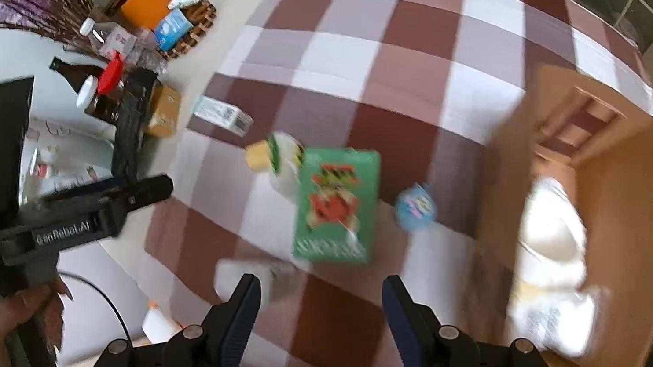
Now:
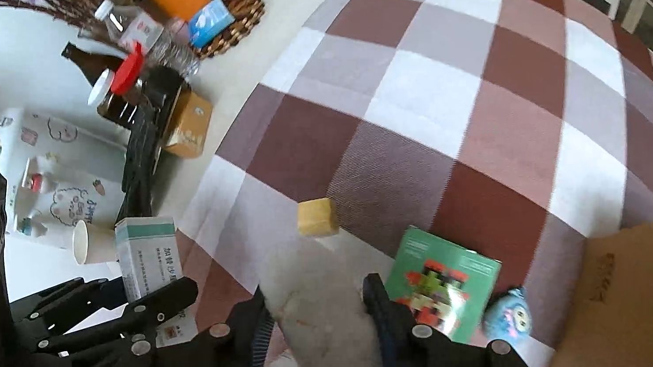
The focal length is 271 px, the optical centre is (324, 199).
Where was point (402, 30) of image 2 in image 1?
[320, 16]
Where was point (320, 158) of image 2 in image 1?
[262, 117]
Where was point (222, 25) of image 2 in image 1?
[183, 30]
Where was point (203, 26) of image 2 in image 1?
[167, 33]
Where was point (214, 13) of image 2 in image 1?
[175, 21]
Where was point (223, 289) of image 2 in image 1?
[198, 232]
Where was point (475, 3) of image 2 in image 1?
out of view
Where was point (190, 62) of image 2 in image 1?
[159, 63]
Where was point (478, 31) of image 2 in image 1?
[381, 7]
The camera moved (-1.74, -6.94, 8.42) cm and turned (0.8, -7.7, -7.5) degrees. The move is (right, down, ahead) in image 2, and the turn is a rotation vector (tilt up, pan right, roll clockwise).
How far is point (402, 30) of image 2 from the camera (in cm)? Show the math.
Same point in image 1: (320, 16)
Lens distortion: too large to triangulate
Estimated depth ≈ 26.8 cm
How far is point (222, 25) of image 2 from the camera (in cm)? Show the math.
Same point in image 1: (183, 30)
Lens distortion: too large to triangulate
Estimated depth ≈ 36.4 cm
